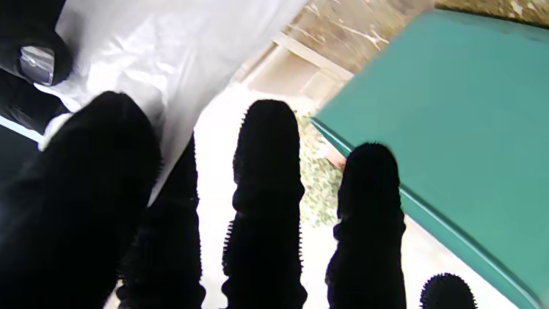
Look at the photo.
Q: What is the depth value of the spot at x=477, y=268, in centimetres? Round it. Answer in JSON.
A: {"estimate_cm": 37}
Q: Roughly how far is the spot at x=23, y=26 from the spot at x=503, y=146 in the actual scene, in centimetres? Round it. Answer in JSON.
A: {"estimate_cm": 26}
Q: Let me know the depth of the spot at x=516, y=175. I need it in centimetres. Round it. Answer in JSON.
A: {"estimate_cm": 24}
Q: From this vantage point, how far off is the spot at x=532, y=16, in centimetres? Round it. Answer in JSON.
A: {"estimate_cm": 29}
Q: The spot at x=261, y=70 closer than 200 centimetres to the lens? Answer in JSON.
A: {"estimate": true}
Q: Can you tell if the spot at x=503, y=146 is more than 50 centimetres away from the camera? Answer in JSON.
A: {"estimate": false}
